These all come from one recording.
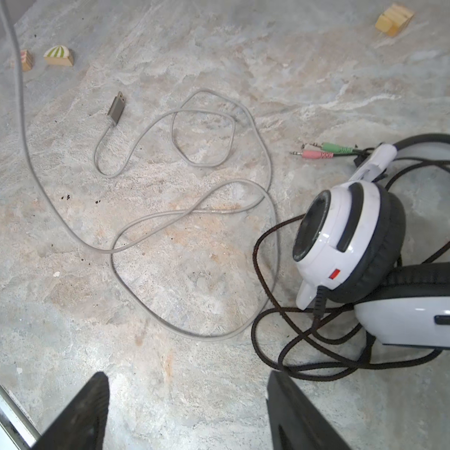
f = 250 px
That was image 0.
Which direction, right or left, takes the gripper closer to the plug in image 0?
Left

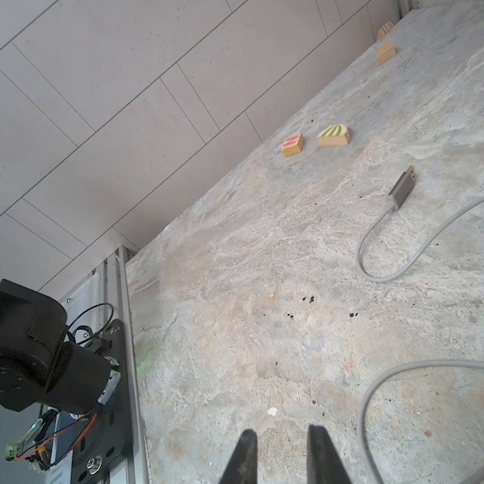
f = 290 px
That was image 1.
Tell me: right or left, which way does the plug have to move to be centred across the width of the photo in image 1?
Left

